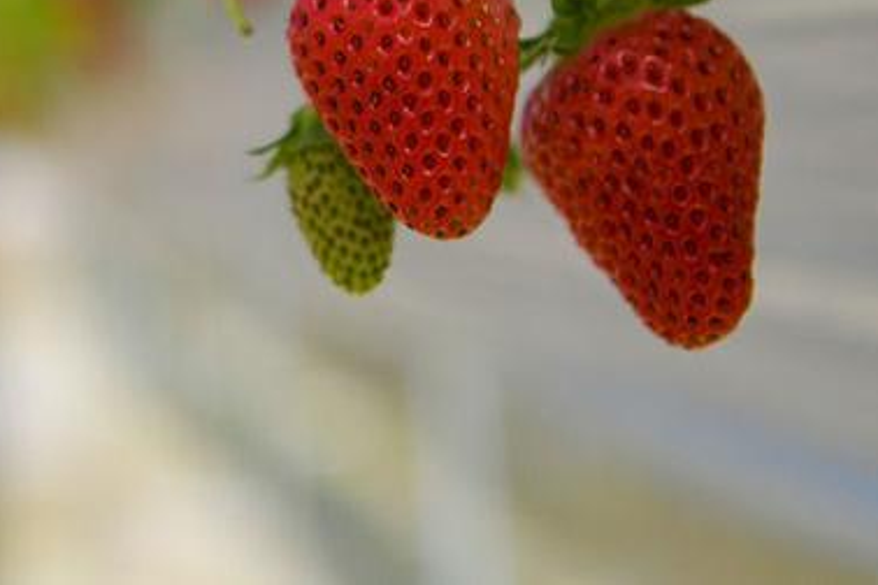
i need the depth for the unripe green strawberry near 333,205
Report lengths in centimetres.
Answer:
About 37.7 cm from the camera.
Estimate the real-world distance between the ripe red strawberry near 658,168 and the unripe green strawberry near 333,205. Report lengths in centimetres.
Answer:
Approximately 4.6 cm.
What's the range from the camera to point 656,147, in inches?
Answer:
Maybe 14.4 in.
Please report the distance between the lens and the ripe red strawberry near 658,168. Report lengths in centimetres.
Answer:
Around 36.6 cm.
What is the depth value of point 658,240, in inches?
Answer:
Maybe 14.4 in.
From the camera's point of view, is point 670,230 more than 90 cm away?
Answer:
No.
